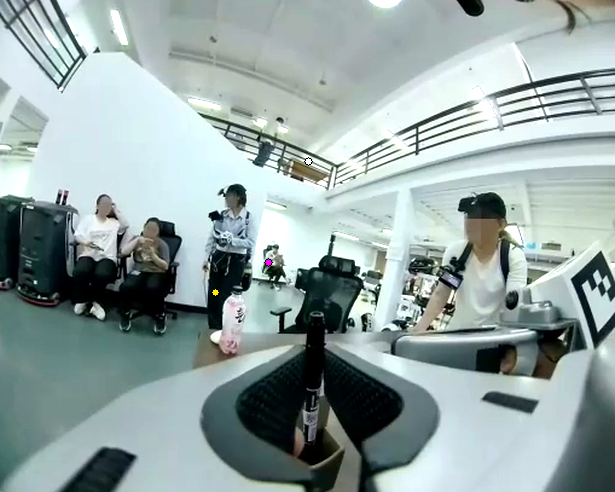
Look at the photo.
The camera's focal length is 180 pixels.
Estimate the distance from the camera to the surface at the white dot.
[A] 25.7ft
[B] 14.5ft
[B] 14.5ft
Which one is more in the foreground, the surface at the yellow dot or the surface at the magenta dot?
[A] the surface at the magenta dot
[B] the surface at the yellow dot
[B] the surface at the yellow dot
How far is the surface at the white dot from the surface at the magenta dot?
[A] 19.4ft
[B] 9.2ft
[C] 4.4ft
[B] 9.2ft
